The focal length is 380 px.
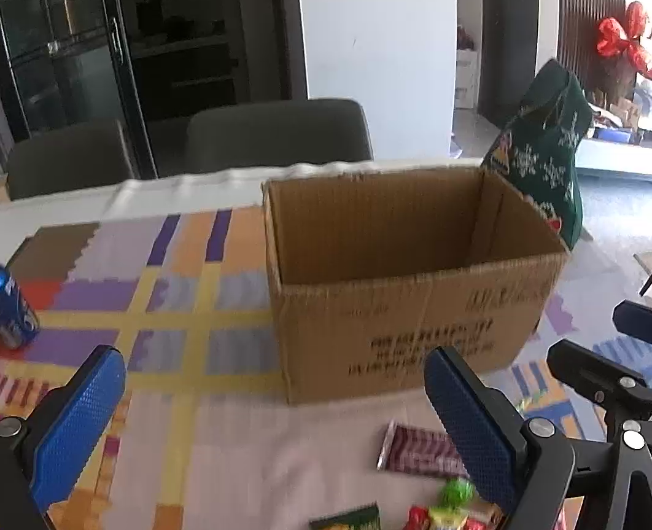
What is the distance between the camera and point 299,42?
3.855 feet

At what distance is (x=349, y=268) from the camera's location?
409 mm

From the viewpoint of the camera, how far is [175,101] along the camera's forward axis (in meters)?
2.995

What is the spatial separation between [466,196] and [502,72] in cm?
342.0

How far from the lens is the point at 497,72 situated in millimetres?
2999

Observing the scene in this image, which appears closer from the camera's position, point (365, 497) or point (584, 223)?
point (365, 497)

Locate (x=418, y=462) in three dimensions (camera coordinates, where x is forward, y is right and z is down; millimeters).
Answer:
(273, 80, 161)

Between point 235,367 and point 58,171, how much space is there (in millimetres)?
740

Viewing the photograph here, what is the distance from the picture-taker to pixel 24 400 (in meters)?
0.295

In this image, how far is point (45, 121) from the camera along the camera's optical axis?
52.87 inches

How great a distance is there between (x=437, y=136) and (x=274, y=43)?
2.510ft

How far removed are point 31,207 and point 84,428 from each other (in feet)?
2.684

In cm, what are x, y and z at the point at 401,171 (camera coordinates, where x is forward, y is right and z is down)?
(34.6, 7.3, -8.7)

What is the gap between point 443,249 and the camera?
41.2 centimetres

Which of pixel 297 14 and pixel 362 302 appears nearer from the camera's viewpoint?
pixel 362 302

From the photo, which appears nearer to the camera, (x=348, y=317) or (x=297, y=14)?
(x=348, y=317)

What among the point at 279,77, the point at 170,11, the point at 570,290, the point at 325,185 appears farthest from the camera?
the point at 170,11

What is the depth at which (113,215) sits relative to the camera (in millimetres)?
585

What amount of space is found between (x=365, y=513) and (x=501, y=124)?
3497 millimetres

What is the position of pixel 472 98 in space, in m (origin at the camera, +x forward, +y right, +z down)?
(3.206, 1.462, -1.560)

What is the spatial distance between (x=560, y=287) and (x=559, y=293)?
0.011 m

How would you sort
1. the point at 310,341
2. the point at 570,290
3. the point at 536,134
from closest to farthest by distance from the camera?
the point at 310,341 → the point at 536,134 → the point at 570,290

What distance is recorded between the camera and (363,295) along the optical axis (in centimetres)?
23.3
